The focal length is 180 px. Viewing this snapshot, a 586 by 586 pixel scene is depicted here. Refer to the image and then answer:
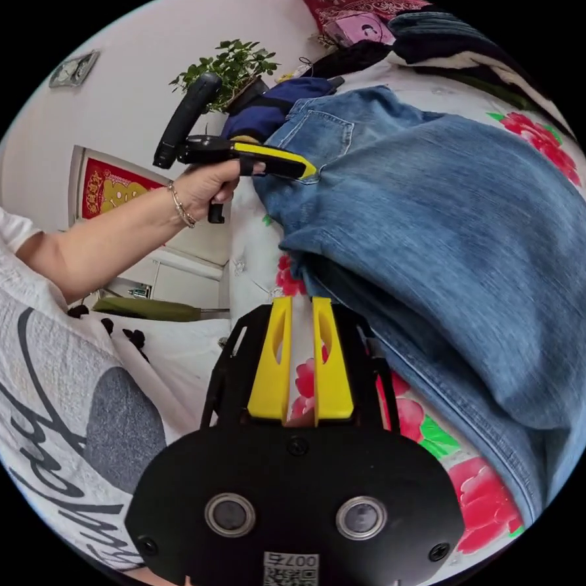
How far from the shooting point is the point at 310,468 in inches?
1.40

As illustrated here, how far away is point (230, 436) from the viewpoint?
4.4 centimetres

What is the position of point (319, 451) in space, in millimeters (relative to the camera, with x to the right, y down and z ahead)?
(8, 45, 40)

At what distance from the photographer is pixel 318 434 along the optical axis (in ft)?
0.15

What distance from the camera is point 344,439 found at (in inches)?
1.68

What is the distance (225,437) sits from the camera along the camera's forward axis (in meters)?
0.04

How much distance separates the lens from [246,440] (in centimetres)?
4.3

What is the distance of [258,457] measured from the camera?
3.8 cm

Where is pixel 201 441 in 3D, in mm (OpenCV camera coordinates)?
(-28, 45, 41)

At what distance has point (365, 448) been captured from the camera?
3.9 cm

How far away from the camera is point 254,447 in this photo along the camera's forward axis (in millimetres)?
41
